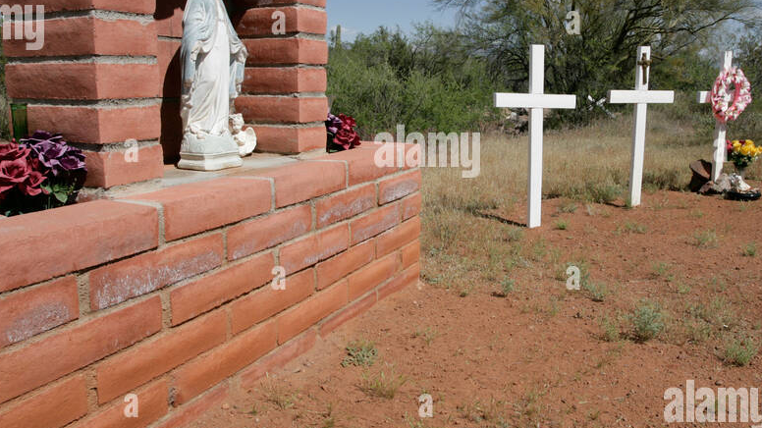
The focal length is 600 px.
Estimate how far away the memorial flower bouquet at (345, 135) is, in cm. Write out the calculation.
Endpoints: (341, 113), (341, 151)
Physical span ≈ 26.5 cm
Span in the image = 151 - 113 = 38 px
Depth = focal length * physical span / span in the image = 600 * 26.5 / 38 = 418.4 cm
